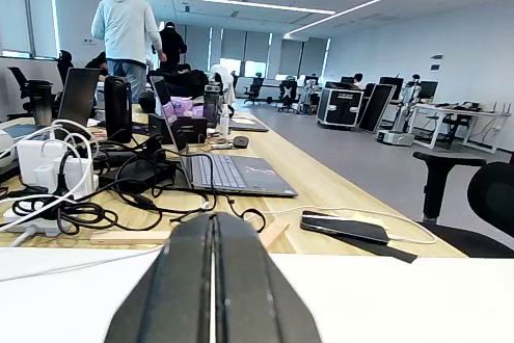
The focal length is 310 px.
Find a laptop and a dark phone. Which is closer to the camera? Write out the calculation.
Laptop: pixel (238, 175), depth ≈ 80.1 cm
Dark phone: pixel (314, 221), depth ≈ 57.1 cm
Compare the depths: 57.1 < 80.1
Closer to the camera: dark phone
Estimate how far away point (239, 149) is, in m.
1.152
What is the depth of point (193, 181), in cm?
71.2
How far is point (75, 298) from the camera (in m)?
0.337
